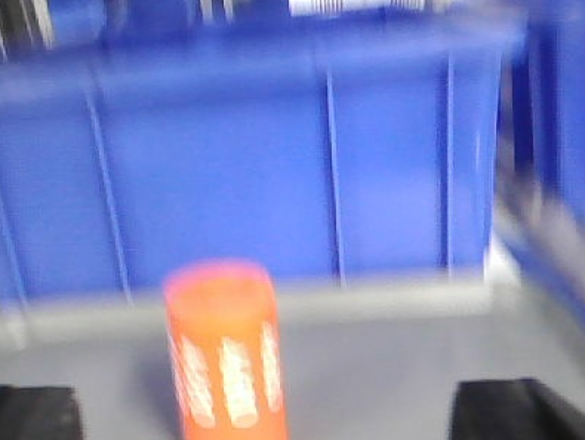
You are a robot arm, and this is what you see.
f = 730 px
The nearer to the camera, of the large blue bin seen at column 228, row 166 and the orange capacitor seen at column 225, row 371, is the orange capacitor.
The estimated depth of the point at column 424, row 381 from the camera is 374 mm.
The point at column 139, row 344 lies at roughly 428 mm from the camera.
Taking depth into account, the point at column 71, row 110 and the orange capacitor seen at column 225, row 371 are 206 mm apart.
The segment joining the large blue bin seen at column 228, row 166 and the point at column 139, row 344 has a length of 118 mm.
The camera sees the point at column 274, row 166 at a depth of 438 mm.
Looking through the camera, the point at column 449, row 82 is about 412 mm away.
